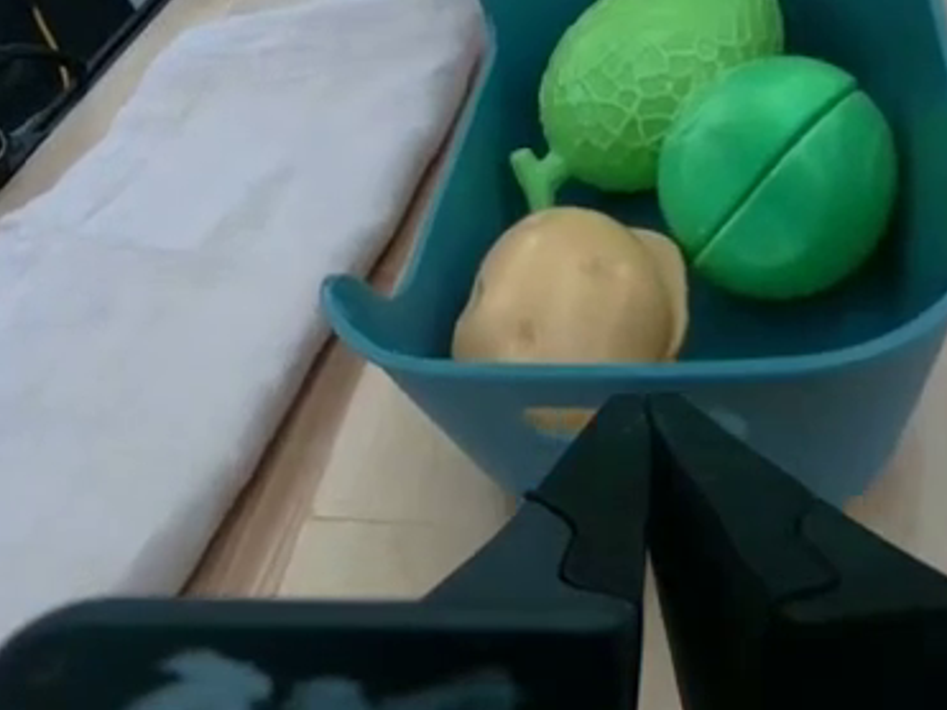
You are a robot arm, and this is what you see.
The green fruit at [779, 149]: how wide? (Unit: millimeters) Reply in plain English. To fit around the green fruit at [779, 149], the fingers should spread 48 mm.
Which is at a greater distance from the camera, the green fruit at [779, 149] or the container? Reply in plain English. Between the green fruit at [779, 149] and the container, the object deeper in the scene is the container.
